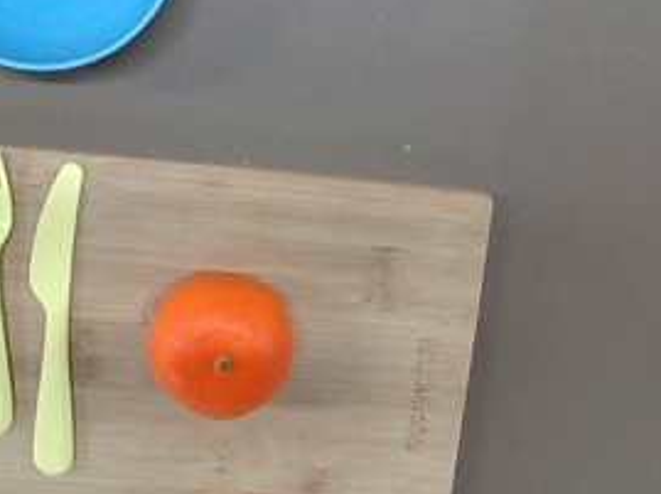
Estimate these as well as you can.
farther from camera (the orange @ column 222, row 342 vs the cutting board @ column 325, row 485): the cutting board
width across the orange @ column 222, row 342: 0.073 m
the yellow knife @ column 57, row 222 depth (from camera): 0.507 m
